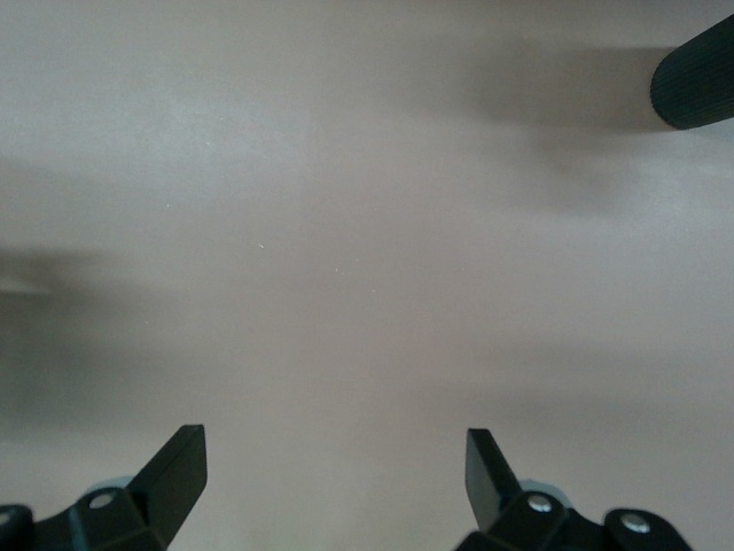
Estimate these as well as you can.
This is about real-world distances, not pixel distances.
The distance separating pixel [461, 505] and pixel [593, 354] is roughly 10.7 inches.
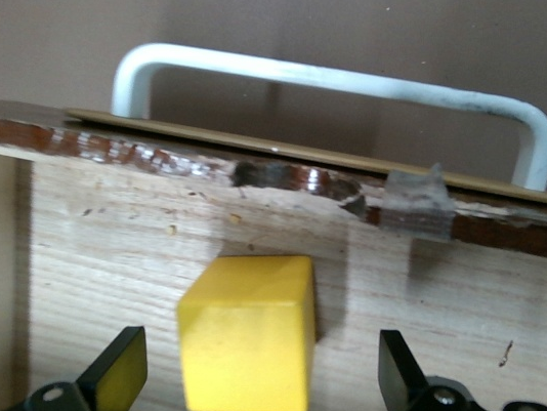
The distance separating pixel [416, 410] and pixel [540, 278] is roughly 4.6 inches.
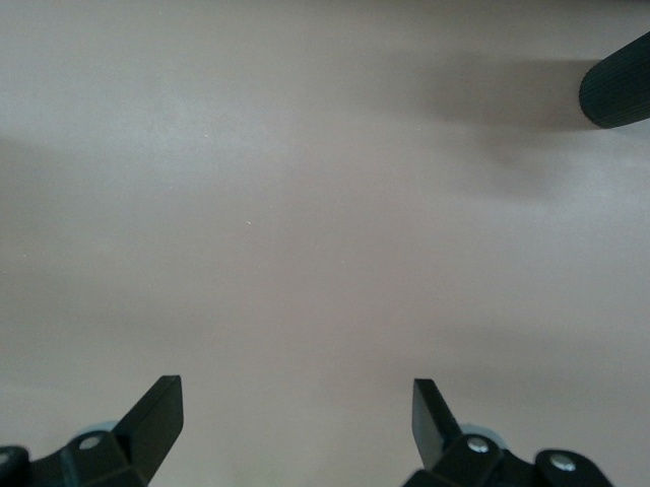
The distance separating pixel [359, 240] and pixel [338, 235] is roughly 1.2 inches.
